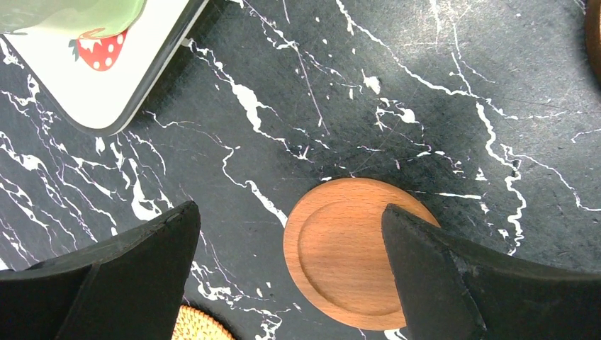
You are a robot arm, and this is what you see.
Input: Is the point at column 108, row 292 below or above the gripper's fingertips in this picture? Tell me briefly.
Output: In the picture, the point at column 108, row 292 is below the gripper's fingertips.
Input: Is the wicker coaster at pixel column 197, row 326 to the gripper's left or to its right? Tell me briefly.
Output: The wicker coaster at pixel column 197, row 326 is positioned to the gripper's left.
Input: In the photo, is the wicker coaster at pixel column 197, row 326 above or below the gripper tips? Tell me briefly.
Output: In the photo, the wicker coaster at pixel column 197, row 326 is below the gripper tips.
